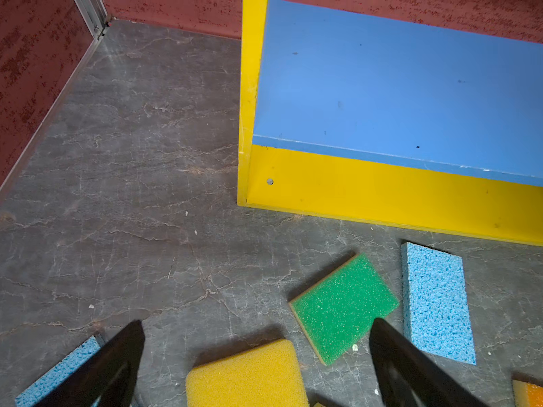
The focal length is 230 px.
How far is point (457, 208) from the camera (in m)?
0.342
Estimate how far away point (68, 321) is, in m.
0.254
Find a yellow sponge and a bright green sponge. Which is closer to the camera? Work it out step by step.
Yellow sponge: at (246, 376), depth ≈ 22.6 cm
Bright green sponge: at (342, 306), depth ≈ 26.6 cm
Depths: 22.6 < 26.6
Answer: yellow sponge
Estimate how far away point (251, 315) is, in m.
0.273
